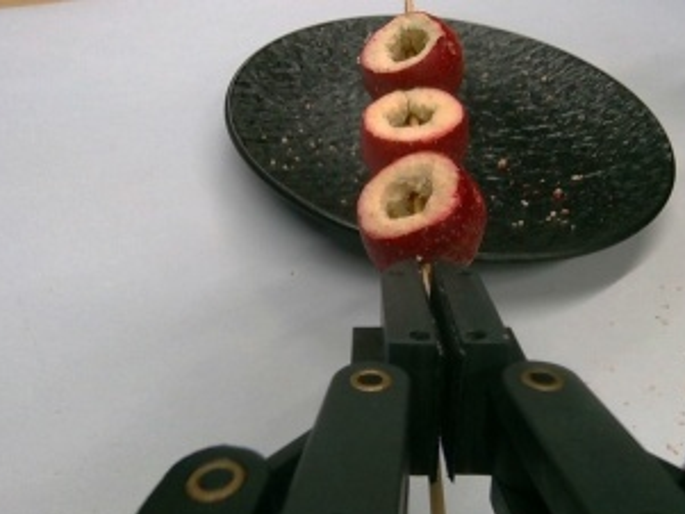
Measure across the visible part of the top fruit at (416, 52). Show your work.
Actual size ≈ 3.1 cm
Edge pixels: (360, 56), (460, 50)
Size in the image = sqrt((460 - 360)^2 + (56 - 50)^2) = 100 px
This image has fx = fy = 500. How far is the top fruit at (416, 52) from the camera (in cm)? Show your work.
Distance from the camera = focal length * actual size / size in the image = 500 * 3.1 / 100 = 15.5 cm
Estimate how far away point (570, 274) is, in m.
0.199
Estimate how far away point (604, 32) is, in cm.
38.0
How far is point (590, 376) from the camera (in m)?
0.167
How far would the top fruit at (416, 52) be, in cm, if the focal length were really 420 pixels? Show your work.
Distance from the camera = focal length * actual size / size in the image = 420 * 3.1 / 100 = 13.0 cm
